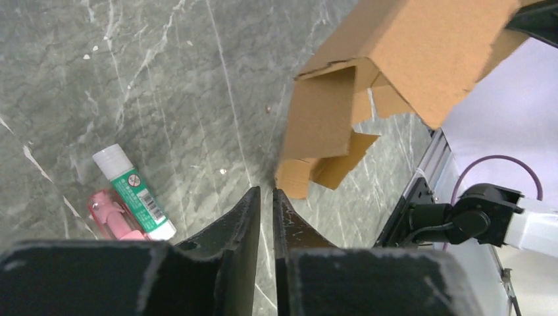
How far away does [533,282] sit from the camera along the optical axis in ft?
2.585

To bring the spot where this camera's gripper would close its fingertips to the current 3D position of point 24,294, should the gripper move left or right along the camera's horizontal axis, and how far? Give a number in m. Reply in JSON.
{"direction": "left", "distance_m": 0.022}

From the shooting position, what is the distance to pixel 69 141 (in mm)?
203

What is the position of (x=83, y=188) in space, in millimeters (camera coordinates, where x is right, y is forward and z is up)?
(-141, 204, -21)

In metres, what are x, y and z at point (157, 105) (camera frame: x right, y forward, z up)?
(-0.106, 0.249, 0.048)

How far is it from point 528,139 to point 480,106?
0.112 metres

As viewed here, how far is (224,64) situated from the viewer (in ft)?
0.992

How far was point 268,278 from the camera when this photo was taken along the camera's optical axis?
0.292 m

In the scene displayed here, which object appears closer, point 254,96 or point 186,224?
point 186,224

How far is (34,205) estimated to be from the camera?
18.5cm

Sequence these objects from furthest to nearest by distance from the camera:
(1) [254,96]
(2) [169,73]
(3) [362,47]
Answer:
(1) [254,96] → (2) [169,73] → (3) [362,47]

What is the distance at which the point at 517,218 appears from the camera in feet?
1.180

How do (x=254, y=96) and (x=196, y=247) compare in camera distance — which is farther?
(x=254, y=96)

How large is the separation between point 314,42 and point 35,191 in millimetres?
363

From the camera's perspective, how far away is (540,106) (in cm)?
53.8

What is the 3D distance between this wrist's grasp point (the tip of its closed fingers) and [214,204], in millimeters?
132

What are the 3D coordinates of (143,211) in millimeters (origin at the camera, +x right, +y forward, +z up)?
(-100, 210, -39)

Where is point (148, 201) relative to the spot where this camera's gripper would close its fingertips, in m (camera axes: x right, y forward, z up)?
(-0.092, 0.063, -0.014)

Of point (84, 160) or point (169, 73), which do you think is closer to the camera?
point (84, 160)

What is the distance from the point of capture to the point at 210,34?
0.297 metres

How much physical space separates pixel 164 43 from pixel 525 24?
1.064ft

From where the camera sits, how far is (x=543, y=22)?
0.804 ft

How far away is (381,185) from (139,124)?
0.369 meters

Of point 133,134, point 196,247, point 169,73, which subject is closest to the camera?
point 196,247

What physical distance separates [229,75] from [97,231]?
0.192 meters

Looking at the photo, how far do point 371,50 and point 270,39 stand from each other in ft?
0.865

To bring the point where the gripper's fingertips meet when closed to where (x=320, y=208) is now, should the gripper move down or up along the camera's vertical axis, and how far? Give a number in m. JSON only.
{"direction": "down", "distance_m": 0.044}
